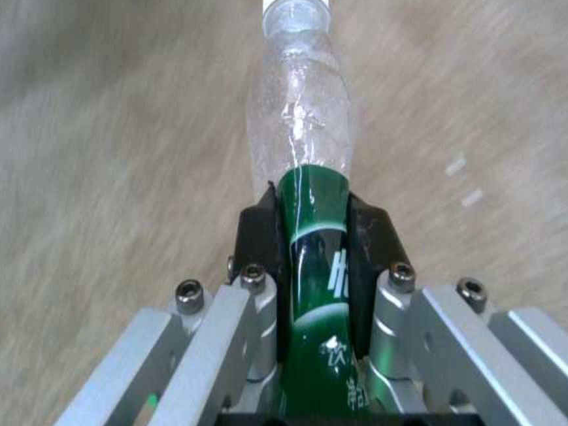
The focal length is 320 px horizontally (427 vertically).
> For this image, determine the depth of the bottle at (301,115).
13.1cm
> I want to know how far the spot at pixel (229,149) is from the camera.
34.5cm
> which one closer to camera, the spot at pixel (440,27) or the spot at pixel (442,160)?
The spot at pixel (442,160)
> In this photo, does the spot at pixel (10,66) lie less than 60cm from the point the shot was taken from?
Yes
> How far does the spot at pixel (108,328) lie from the point of view of this shot?
27.4cm
